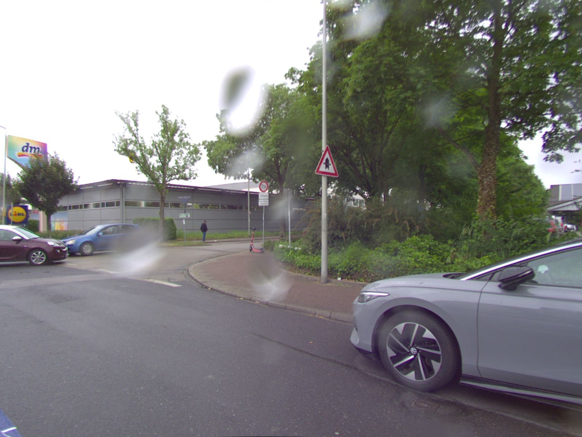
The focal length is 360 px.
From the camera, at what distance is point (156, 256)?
54.0 feet

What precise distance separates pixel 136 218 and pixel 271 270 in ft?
79.1

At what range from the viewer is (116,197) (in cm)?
3089

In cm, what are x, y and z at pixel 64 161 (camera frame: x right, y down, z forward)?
(-1699, -411, 2614)

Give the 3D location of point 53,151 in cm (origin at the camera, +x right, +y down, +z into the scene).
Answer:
(-1816, -498, 2661)

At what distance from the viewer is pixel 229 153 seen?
19.0 m

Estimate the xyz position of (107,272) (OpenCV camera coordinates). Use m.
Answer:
(-5.90, 1.68, 11.31)

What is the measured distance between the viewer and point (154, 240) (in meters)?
27.2

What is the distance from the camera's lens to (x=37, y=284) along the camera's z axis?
893 cm

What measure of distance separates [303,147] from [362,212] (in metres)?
4.33

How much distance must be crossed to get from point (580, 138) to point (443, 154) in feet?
13.0

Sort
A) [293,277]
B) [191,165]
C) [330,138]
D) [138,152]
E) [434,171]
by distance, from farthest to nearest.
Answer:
[191,165] → [138,152] → [434,171] → [330,138] → [293,277]

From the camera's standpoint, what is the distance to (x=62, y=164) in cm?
2671

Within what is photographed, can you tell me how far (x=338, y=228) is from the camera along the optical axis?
10874 mm

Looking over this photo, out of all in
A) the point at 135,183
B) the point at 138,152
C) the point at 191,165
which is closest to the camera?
the point at 138,152

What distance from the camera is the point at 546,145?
11426 millimetres

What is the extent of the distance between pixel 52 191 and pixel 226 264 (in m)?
19.6

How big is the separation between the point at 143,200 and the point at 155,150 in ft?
26.3

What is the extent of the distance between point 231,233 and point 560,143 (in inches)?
1108

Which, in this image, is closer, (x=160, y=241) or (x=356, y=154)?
(x=356, y=154)

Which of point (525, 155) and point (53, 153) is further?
point (53, 153)

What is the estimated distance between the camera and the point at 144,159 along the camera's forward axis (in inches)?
936

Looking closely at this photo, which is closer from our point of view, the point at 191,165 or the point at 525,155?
the point at 525,155
